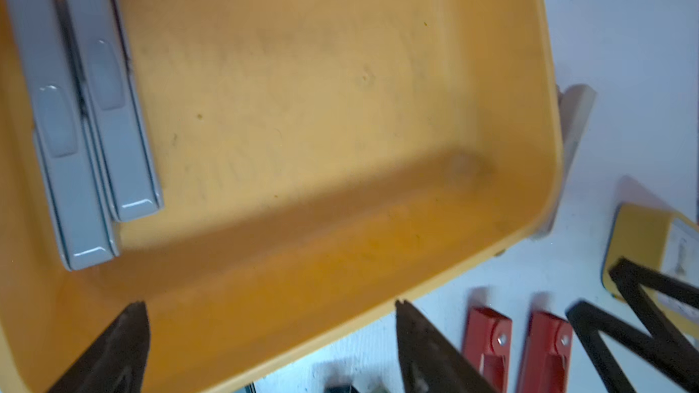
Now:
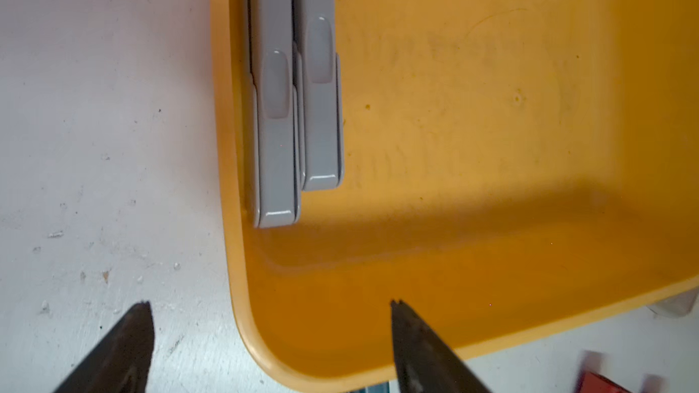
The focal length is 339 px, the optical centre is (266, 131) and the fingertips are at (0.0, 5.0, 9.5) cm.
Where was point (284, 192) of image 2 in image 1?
[92, 229]
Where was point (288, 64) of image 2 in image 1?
[68, 97]
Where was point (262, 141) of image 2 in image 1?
[52, 182]
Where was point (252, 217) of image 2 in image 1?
[59, 262]
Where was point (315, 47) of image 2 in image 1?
[98, 73]
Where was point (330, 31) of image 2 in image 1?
[112, 52]
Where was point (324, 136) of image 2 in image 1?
[127, 162]
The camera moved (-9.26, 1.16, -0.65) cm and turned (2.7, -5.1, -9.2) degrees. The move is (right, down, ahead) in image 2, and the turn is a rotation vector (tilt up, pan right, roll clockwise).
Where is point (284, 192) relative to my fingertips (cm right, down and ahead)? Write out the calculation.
In image 1: (92, 229)
Lens distortion: small
Corrected for the turn = (92, 229) rotated by (-2.7, 5.1, 9.2) degrees = (113, 216)
Disparity in x = 113 - 284 = -171 px
Pixels from centre = 113 - 266 = -153 px
Depth = (focal length * move right - pixels from centre * move ahead) / disparity = (339 * (-9.26) - (-153) * (-0.65)) / (-171) = (-3139.14 - 99.45) / (-171) = -3238.59 / (-171) = 18.9 cm
Right of the camera ≈ 1.0 cm
Down from the camera ≈ 3.2 cm
Offset = (right, down, depth) - fingertips = (1.0, 3.2, 18.9) - (0.0, 5.0, 9.5) = (1.0, -1.8, 9.4) cm
Between the fingers? no
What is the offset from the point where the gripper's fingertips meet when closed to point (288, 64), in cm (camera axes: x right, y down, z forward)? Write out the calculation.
In image 1: (68, 97)
Lens distortion: small
Corrected for the turn = (68, 97) rotated by (-2.7, 5.1, 9.2) degrees = (114, 87)
Disparity in x = 114 - 288 = -174 px
Pixels from centre = 114 - 266 = -152 px
Depth = (focal length * move right - pixels from centre * move ahead) / disparity = (339 * (-9.26) - (-152) * (-0.65)) / (-174) = (-3139.14 - 98.8) / (-174) = -3237.94 / (-174) = 18.6 cm
Right of the camera ≈ 1.2 cm
Down from the camera ≈ -3.4 cm
Offset = (right, down, depth) - fingertips = (1.2, -3.4, 18.6) - (0.0, 5.0, 9.5) = (1.2, -8.4, 9.1) cm
Between the fingers? no
